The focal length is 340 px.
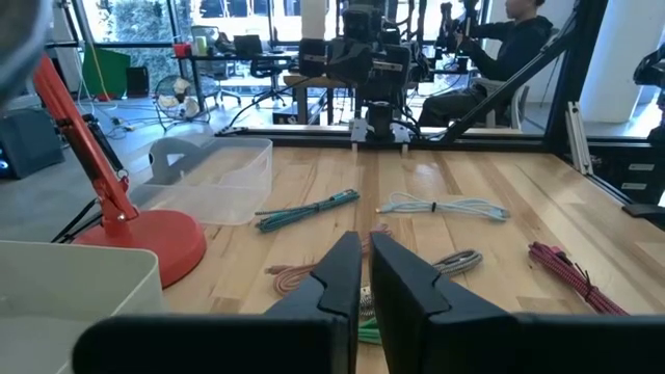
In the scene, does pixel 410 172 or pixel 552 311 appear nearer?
pixel 552 311

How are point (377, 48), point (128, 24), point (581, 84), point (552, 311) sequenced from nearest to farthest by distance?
1. point (552, 311)
2. point (377, 48)
3. point (581, 84)
4. point (128, 24)

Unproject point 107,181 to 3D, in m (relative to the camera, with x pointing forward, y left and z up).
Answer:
(0.351, 0.239, 0.009)

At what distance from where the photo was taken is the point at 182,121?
399.6cm

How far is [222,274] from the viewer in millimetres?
366

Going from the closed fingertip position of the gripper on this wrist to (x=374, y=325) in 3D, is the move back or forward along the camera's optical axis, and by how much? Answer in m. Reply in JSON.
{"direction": "forward", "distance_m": 0.195}

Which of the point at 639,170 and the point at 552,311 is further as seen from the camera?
the point at 639,170

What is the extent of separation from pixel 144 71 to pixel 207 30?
4.021 feet

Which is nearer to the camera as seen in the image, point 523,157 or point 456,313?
point 456,313

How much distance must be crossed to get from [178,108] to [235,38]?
3.794 ft

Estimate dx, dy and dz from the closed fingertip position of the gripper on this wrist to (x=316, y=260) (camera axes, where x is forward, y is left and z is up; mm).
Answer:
(276, 31, -61)

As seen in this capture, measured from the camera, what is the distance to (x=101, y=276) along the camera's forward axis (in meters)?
0.287

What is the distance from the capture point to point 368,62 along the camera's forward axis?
55.3 cm

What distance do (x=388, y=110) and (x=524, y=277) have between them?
45.2 cm

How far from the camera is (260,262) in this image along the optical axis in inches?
15.19

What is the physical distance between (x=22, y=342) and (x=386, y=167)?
21.13 inches

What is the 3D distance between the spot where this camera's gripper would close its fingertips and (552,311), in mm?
293

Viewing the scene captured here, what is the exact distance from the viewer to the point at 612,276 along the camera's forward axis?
13.87 inches

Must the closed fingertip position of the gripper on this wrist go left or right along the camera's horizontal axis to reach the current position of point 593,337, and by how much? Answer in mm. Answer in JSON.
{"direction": "right", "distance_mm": 17}

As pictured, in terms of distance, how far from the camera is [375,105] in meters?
0.709

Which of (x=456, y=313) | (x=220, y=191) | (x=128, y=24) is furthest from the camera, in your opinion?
(x=128, y=24)

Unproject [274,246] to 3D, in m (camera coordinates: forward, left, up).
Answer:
(0.413, 0.073, -0.070)

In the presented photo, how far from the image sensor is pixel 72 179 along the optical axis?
9.350ft

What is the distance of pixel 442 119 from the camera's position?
2.103 meters

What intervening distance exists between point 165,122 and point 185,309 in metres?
4.234

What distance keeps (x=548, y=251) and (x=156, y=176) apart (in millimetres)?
577

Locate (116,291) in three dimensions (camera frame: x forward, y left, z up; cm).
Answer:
(29.0, 19.0, -8.8)
